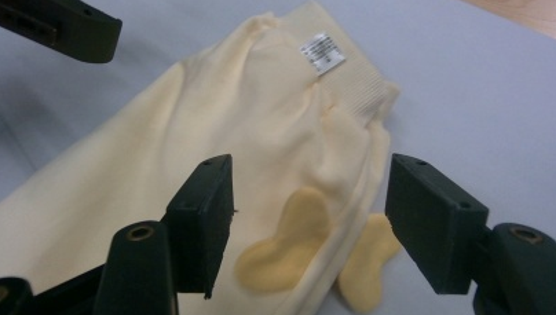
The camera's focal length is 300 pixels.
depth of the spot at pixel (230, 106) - 15.6 cm.
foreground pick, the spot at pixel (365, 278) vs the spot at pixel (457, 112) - The spot at pixel (365, 278).
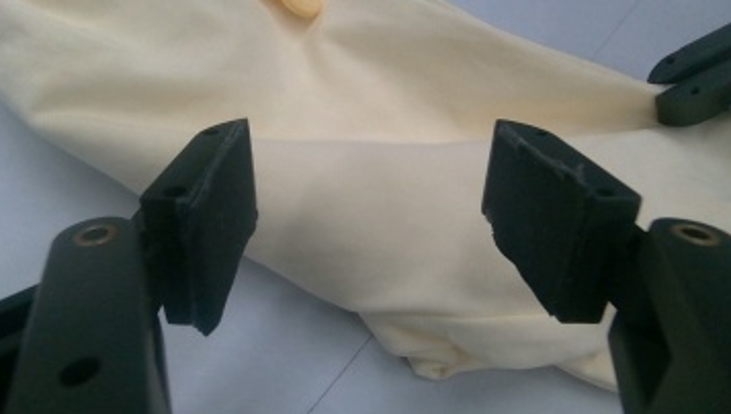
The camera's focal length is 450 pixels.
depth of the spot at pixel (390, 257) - 14.4 cm.
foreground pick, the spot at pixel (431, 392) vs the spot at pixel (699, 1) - The spot at pixel (431, 392).
